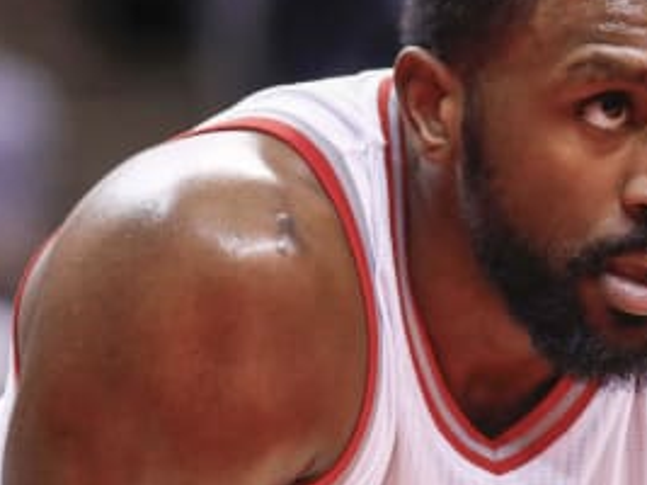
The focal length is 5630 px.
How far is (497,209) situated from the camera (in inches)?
218

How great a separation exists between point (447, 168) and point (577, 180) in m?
0.33

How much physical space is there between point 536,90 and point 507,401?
682mm

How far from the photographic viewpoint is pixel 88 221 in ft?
17.5

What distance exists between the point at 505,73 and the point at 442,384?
47 centimetres

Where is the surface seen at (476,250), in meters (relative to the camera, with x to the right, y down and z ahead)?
(0.15, 0.01, 5.65)

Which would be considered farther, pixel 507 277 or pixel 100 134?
pixel 100 134

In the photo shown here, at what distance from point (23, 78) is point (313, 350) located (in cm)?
916

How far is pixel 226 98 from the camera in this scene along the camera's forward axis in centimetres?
1538

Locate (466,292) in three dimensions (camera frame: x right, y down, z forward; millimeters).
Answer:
(147, 51, 5768)

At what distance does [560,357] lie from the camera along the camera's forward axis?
5657 mm

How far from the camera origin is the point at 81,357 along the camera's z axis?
207 inches

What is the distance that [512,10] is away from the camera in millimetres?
5380

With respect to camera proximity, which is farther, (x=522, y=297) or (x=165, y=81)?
(x=165, y=81)

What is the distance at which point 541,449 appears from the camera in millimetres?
5922

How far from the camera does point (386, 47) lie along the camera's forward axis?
1334cm

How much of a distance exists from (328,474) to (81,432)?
335 mm

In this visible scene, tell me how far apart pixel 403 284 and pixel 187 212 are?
0.50 meters

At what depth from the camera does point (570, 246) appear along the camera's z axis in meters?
5.47

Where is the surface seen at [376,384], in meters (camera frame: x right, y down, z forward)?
(0.05, 0.14, 5.55)

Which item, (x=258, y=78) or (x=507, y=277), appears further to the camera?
(x=258, y=78)
